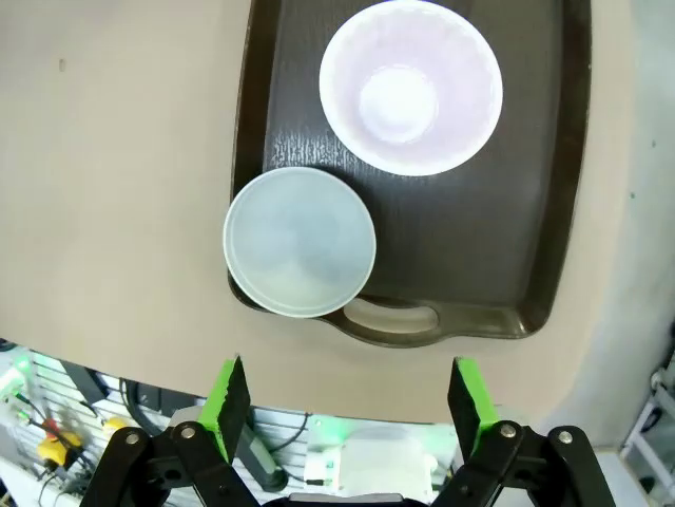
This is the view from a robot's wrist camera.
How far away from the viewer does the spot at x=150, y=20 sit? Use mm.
278mm

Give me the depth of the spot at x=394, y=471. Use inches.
19.6in

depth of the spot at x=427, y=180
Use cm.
30.7cm

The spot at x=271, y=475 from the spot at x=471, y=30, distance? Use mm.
639mm

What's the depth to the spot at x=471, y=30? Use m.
0.173m

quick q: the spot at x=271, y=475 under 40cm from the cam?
no

